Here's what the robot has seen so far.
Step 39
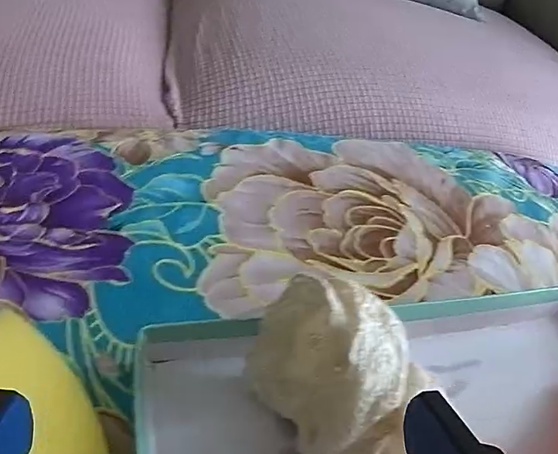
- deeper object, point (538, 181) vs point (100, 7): Point (100, 7).
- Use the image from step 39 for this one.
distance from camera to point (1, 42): 16 inches.
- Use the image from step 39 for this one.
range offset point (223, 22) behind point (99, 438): 14 inches.
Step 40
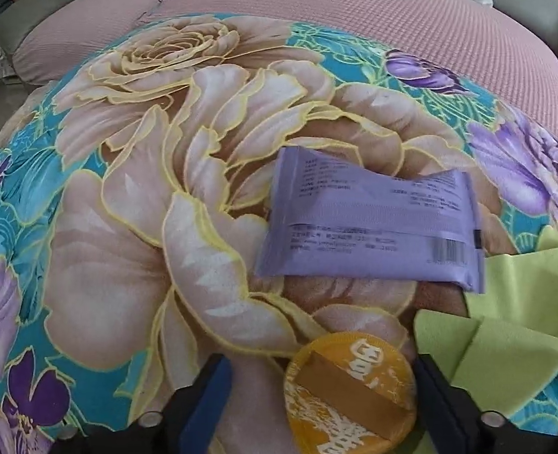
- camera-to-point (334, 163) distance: 5 inches.
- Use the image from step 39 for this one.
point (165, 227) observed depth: 10 inches.
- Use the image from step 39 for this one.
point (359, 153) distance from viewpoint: 14 inches.
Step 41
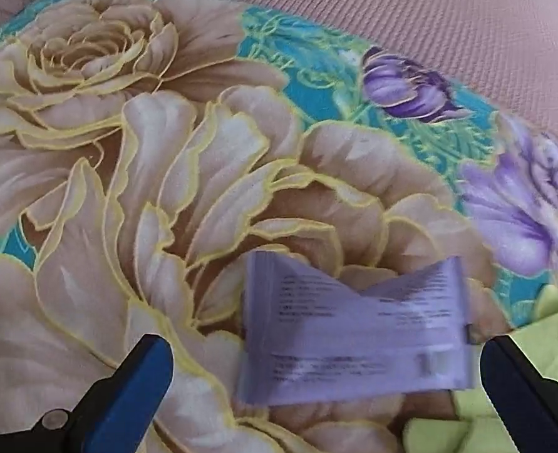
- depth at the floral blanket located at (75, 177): 7 inches.
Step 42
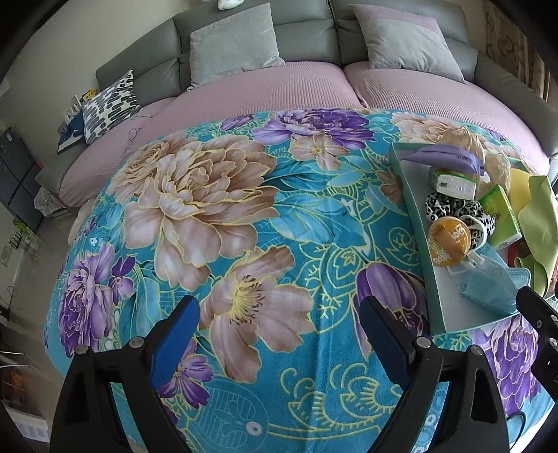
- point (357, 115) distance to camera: 13 inches.
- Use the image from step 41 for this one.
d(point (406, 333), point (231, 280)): 3 inches.
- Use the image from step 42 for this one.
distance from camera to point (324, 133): 12 inches.
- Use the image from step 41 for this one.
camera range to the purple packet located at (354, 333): 5 inches.
